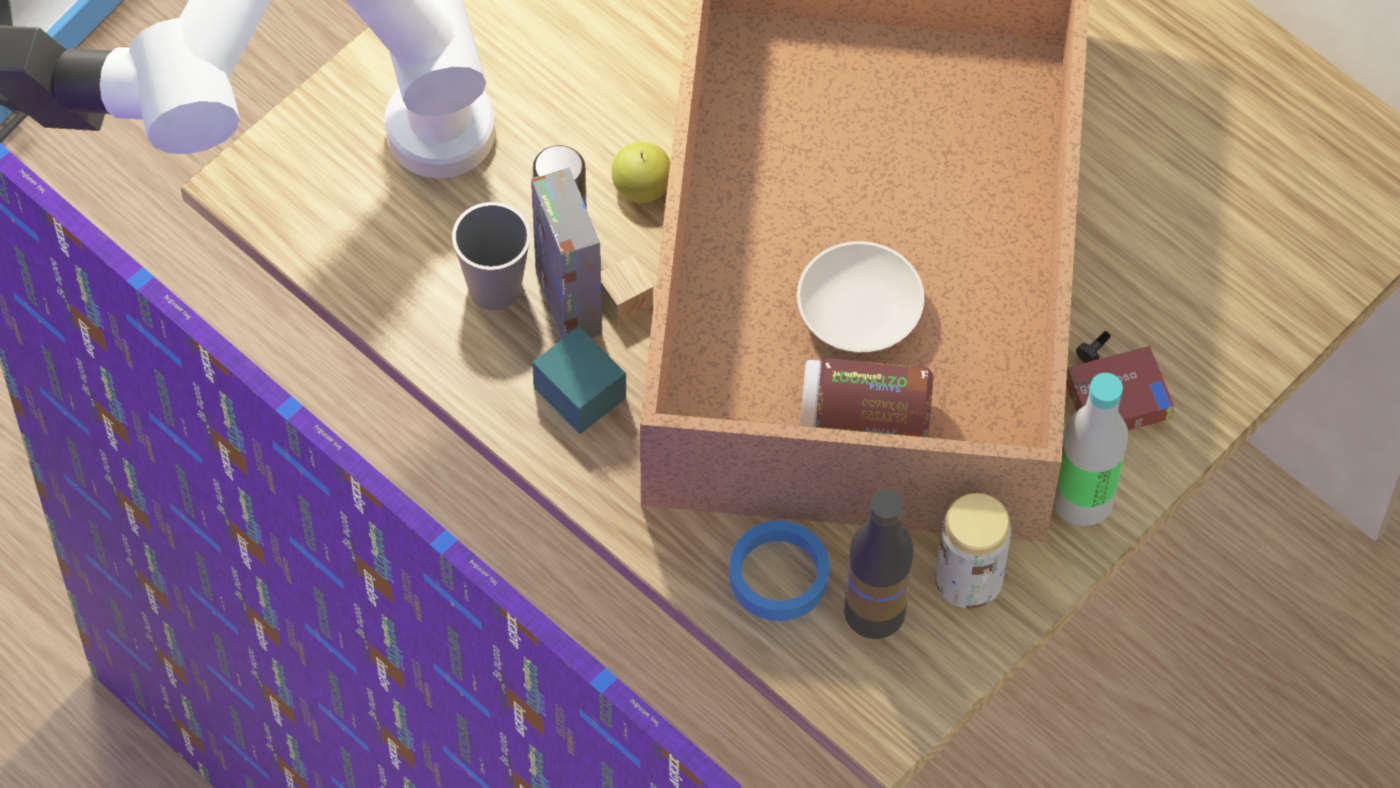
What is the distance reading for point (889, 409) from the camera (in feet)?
13.045

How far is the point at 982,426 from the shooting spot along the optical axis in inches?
159.19

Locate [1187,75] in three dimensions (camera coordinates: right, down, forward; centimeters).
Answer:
(51.0, -33.3, 424.7)

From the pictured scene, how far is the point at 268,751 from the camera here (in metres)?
4.429

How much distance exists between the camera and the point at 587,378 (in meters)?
4.006

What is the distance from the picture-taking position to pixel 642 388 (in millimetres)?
4063

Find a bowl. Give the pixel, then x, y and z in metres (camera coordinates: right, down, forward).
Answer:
(860, 297), at (0.162, -0.098, 4.108)

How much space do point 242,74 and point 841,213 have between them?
4.262 ft

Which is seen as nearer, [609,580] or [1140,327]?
[1140,327]

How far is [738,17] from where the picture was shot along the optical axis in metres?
4.272

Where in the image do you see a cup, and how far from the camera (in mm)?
(492, 253), 4110 mm

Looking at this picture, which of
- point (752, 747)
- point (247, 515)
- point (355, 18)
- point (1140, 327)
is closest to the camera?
point (247, 515)

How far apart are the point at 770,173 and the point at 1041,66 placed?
0.314 meters

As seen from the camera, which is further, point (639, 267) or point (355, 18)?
point (355, 18)

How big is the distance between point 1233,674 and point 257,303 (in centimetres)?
128.5

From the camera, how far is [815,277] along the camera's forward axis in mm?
4103

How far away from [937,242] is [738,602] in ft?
1.492

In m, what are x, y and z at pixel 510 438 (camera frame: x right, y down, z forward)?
(-0.188, 0.044, 4.035)

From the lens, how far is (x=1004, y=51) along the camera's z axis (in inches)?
167.54
